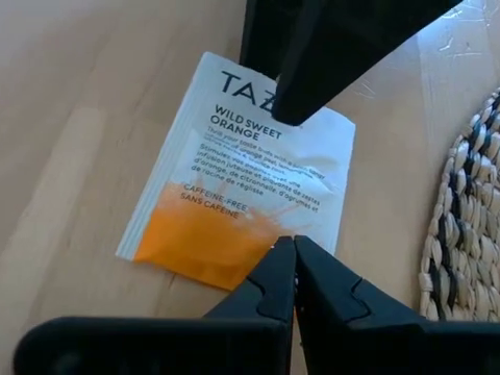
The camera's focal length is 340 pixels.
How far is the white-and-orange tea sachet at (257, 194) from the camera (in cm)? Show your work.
Real size: about 6.8 cm
Edge pixels: (159, 152), (338, 230)
Size in pixels = sqrt((338 - 159)^2 + (230 - 152)^2) = 195 px
Distance = focal length * real size / size in pixels = 340 * 6.8 / 195 = 11.9 cm
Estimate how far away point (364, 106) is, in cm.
14.6
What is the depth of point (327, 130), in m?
0.136
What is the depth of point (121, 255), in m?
0.100
